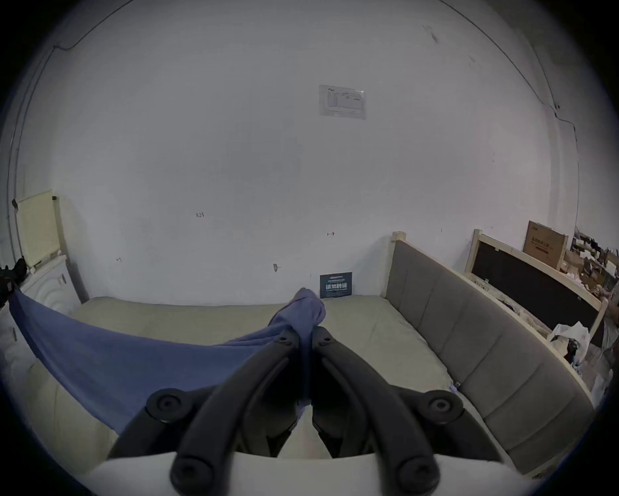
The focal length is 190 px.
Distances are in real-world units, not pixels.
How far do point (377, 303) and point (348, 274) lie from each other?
0.212m

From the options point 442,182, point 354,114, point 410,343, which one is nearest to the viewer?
point 410,343

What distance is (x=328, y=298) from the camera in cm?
94.9

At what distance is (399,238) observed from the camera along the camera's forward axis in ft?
2.800

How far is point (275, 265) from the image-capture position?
0.872 metres

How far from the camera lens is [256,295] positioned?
90.9 centimetres

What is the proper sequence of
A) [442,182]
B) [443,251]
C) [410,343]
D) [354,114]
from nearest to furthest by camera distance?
1. [410,343]
2. [354,114]
3. [442,182]
4. [443,251]

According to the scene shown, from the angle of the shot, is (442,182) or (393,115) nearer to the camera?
(393,115)

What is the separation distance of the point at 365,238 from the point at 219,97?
941 millimetres

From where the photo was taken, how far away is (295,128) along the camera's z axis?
0.683 m

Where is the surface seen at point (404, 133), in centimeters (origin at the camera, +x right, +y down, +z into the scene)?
(47.0, -56.4, 74.8)

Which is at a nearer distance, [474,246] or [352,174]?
[352,174]

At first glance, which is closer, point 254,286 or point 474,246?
point 254,286

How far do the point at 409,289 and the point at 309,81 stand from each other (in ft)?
3.312

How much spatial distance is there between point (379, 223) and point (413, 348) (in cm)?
58.3

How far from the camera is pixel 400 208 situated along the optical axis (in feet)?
2.865

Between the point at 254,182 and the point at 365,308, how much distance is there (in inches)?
29.56

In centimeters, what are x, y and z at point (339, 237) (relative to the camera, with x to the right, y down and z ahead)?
(13.9, -5.1, 87.5)

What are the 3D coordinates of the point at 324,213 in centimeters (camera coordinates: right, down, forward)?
(6.9, -15.3, 82.6)

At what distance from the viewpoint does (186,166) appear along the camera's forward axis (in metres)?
0.655

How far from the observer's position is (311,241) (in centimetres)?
86.0

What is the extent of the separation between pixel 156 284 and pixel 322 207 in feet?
3.188

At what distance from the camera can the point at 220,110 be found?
0.601 metres
